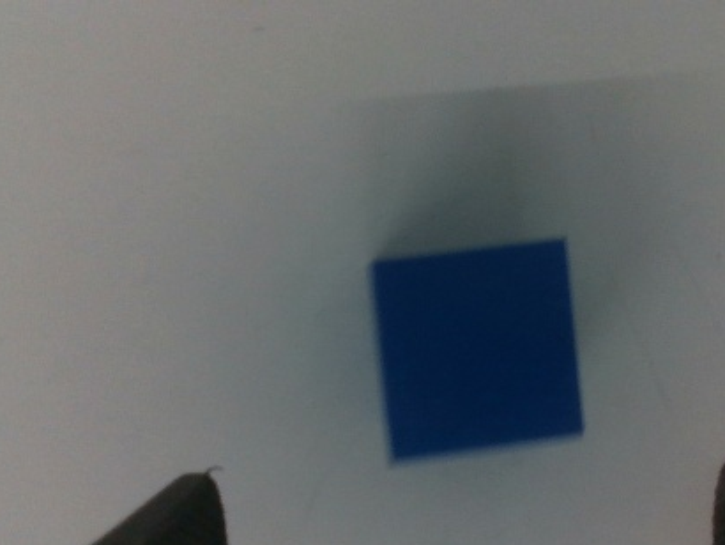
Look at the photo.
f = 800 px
### Give me the width of the blue cube at (474, 347), please. Give it in centimetres. No need to be exact.
5 cm

### depth of the blue cube at (474, 347)
Give it in centimetres. No need to be exact.
20 cm

